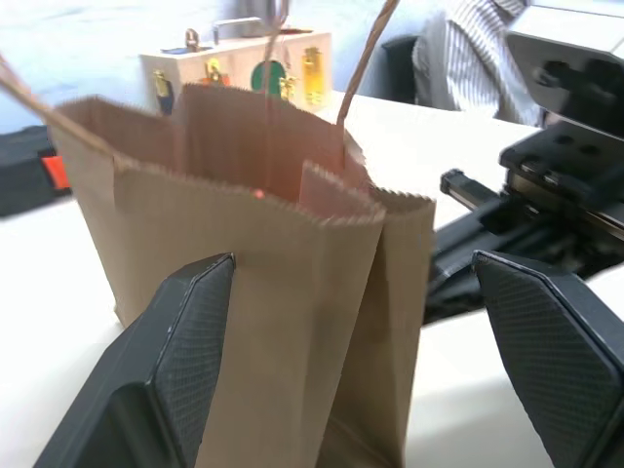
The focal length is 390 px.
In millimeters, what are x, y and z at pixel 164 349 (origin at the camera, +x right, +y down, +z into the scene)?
(-23, 18, 61)

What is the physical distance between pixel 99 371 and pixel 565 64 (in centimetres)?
14.0

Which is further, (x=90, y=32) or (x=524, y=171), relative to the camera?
(x=90, y=32)

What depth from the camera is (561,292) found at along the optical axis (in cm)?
7.0

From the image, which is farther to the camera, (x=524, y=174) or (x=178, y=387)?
(x=524, y=174)

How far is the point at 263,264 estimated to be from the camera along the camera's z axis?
0.338 feet

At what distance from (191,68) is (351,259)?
2.042 feet

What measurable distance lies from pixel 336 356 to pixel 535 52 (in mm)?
110

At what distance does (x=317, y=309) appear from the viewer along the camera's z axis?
10.2 cm

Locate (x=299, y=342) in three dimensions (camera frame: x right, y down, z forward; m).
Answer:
(-0.002, 0.030, 0.108)

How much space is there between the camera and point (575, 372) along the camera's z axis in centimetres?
6.4

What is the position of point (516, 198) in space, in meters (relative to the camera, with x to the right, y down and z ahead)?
(0.083, -0.015, 0.152)

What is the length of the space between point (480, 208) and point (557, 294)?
9.4cm

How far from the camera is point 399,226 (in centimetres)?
10.1

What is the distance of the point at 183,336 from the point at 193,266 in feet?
0.073

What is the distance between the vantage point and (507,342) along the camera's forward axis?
88 millimetres

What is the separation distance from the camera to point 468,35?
872 millimetres

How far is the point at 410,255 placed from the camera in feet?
0.349

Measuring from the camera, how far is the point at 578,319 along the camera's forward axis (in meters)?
0.065

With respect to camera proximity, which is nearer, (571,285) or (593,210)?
(571,285)

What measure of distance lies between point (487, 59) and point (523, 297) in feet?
3.229

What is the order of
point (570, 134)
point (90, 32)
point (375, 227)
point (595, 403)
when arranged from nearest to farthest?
1. point (595, 403)
2. point (375, 227)
3. point (570, 134)
4. point (90, 32)

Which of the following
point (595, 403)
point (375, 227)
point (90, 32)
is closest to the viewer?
point (595, 403)
